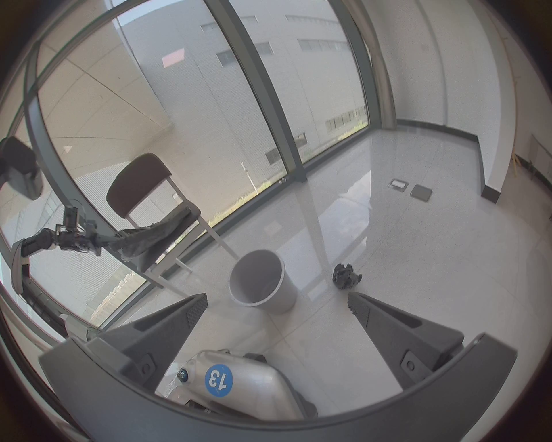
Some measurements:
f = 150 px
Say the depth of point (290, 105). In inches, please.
approximately 40.9 in
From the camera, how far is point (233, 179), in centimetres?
approximately 111.0 cm
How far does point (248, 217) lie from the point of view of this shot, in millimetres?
approximately 1188 mm
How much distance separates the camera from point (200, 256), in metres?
approximately 1.079 m
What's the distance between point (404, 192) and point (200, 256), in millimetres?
approximately 1517 mm
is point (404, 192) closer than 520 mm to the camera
no
